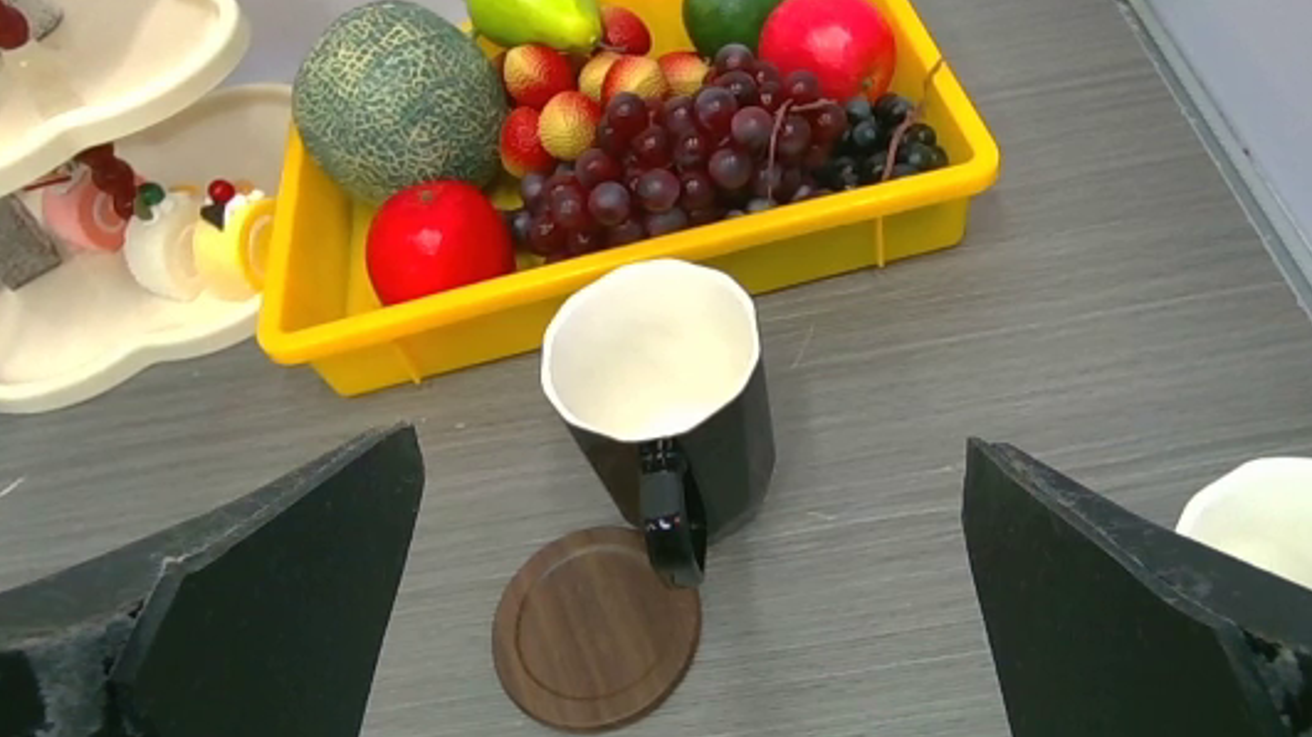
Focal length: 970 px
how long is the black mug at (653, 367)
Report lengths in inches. The length of the black mug at (653, 367) is about 4.5 inches.
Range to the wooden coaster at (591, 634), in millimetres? Along the camera's viewing axis, the wooden coaster at (591, 634) is 404 millimetres out.
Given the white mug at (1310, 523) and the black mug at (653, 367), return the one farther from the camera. In terms of distance to the camera, between the white mug at (1310, 523) and the black mug at (653, 367) the larger belongs to the black mug.
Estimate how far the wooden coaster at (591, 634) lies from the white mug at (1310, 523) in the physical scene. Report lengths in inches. The white mug at (1310, 523) and the wooden coaster at (591, 634) are 10.5 inches apart.
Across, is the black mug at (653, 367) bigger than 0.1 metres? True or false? false
